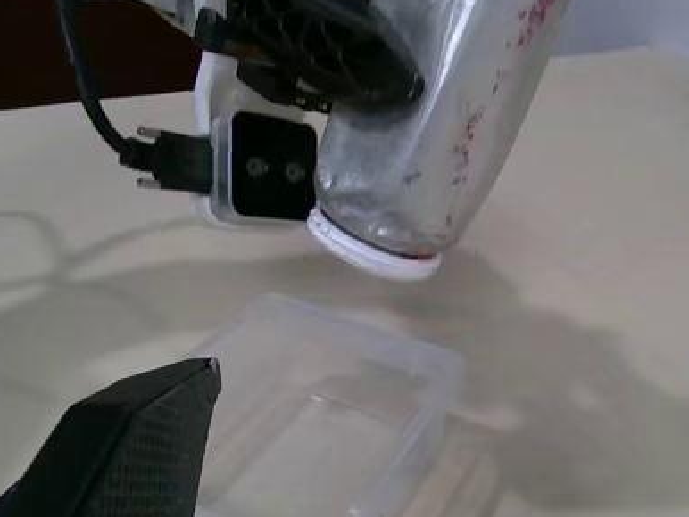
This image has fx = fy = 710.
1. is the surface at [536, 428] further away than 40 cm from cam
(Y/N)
N.
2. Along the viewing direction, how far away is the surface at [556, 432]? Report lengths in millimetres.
Roughly 320 mm.
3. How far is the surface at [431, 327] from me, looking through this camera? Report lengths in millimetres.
Roughly 388 mm.
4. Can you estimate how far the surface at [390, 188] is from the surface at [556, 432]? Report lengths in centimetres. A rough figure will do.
Roughly 17 cm.
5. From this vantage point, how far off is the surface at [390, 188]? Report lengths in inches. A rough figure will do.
Roughly 9 in.
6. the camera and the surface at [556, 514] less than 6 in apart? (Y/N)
N.
